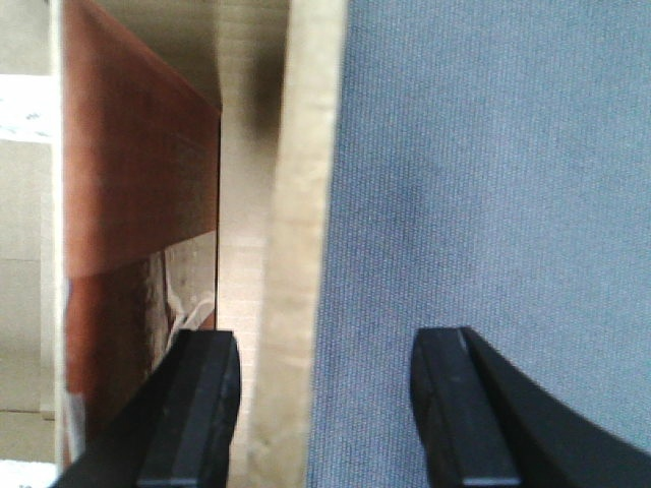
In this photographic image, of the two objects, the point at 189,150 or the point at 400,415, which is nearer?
the point at 189,150

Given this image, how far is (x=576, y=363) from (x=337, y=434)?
5.05 inches

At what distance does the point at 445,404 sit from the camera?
85mm

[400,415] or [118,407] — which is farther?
[400,415]

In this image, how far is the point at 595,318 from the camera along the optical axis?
0.850 ft

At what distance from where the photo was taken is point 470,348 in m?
0.102

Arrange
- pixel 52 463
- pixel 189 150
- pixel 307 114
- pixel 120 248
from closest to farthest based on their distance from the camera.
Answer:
1. pixel 307 114
2. pixel 120 248
3. pixel 189 150
4. pixel 52 463

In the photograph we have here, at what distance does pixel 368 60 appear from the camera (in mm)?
250

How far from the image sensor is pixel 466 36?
0.817 feet

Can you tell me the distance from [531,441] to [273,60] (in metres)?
0.227

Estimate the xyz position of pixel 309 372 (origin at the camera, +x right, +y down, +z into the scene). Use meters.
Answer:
(-0.002, 0.021, 0.074)

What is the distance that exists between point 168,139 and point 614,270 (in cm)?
22.8

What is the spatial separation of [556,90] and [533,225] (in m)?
0.068

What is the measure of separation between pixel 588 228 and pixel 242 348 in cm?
18.8

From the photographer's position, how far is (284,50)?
10.23 inches

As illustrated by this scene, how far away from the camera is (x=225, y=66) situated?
25.3cm

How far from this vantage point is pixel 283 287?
0.074 m

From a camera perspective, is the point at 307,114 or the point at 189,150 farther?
the point at 189,150

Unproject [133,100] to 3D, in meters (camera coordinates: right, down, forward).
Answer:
(-0.043, -0.029, 0.115)

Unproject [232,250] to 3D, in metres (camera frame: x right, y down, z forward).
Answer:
(-0.048, 0.012, 0.261)

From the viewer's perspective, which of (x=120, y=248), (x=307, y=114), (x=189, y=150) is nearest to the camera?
(x=307, y=114)

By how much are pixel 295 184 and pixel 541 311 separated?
0.733 ft

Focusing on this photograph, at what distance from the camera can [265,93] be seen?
258 mm
